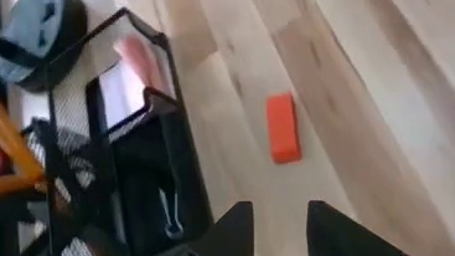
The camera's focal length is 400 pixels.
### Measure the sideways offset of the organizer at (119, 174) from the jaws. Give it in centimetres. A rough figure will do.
Roughly 11 centimetres left for the organizer at (119, 174).

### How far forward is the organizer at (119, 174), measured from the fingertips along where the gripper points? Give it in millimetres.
About 194 millimetres along the axis.

